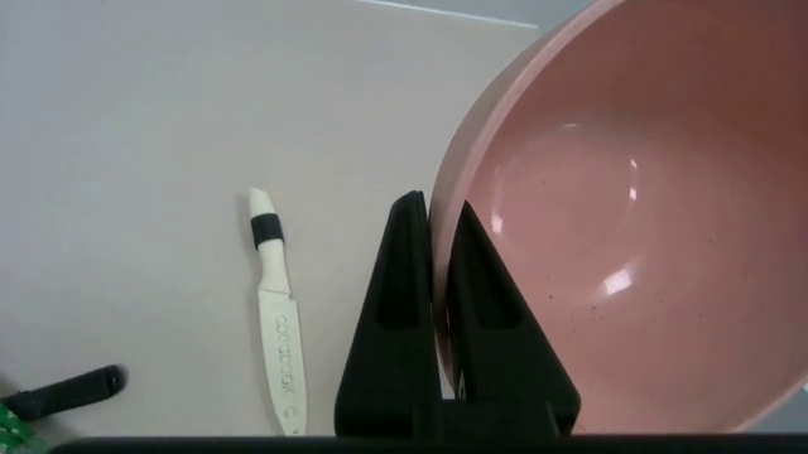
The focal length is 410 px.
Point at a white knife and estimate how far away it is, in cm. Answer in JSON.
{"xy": [274, 320], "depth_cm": 28.8}
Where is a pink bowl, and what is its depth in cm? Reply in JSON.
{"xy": [631, 216], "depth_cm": 15.7}
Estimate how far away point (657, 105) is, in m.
0.140
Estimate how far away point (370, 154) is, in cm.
44.5
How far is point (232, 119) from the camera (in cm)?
40.4
